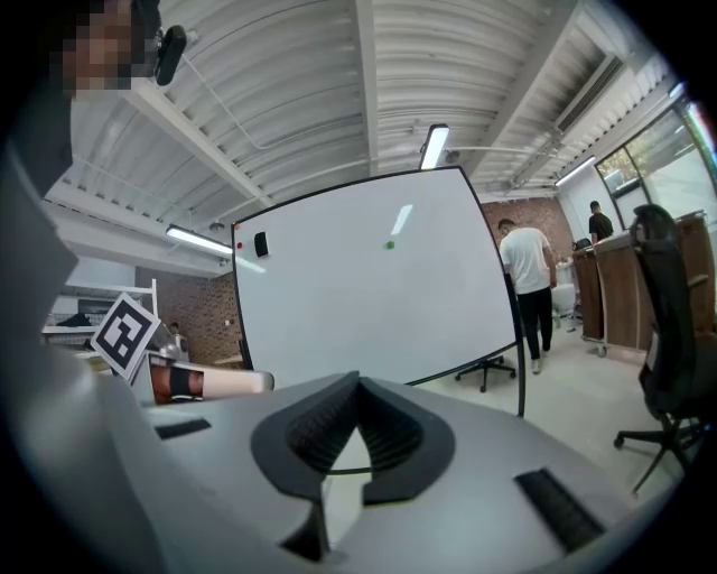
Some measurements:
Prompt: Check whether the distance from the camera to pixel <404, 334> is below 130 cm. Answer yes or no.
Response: Yes.

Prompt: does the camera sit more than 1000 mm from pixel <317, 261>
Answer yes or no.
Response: No.

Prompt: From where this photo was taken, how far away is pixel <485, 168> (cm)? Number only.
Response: 229.3

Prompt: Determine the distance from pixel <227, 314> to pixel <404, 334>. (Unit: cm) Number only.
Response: 414.6

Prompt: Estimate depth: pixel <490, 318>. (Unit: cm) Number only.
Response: 61.3

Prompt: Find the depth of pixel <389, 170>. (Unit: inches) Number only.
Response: 85.4

